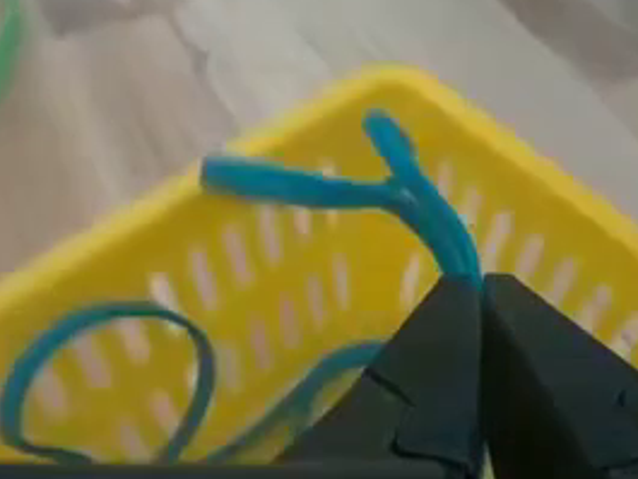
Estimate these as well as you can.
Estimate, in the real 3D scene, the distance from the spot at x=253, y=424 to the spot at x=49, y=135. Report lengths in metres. 0.097
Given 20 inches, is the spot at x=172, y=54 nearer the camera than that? Yes
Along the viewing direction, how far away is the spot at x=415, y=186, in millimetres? 134
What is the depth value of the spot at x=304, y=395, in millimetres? 167
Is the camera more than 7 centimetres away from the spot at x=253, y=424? Yes
